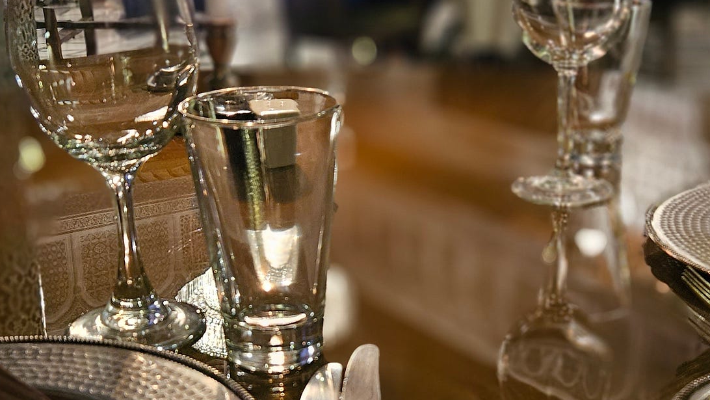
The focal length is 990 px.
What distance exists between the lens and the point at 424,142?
1167 mm

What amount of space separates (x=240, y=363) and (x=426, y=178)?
1.56ft

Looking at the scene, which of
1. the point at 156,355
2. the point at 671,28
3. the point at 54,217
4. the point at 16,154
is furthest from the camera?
the point at 671,28

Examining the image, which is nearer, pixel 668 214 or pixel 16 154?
pixel 668 214

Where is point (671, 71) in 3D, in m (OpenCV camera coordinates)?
(1.50, -0.61, 4.67)

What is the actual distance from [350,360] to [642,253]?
322mm

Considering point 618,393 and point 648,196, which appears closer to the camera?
point 618,393

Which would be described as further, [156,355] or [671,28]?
[671,28]

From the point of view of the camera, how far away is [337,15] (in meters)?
3.95

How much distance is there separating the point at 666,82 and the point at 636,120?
348 centimetres

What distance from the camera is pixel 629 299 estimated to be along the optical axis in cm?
71

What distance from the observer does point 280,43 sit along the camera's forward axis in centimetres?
610

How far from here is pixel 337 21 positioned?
3956 mm

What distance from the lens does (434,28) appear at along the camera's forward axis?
5527 mm

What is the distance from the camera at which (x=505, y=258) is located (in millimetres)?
801

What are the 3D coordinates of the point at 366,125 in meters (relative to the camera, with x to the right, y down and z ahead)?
(0.02, -0.09, 1.26)

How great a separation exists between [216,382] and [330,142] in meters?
0.14

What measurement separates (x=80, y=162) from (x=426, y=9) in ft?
11.4

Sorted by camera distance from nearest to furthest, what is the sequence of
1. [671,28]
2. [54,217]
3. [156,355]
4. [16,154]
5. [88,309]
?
[156,355], [88,309], [54,217], [16,154], [671,28]

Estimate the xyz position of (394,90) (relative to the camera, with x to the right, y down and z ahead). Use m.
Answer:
(0.06, -0.16, 1.45)

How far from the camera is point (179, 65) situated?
25.4 inches

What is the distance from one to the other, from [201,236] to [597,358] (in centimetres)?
27

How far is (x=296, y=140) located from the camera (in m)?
0.53
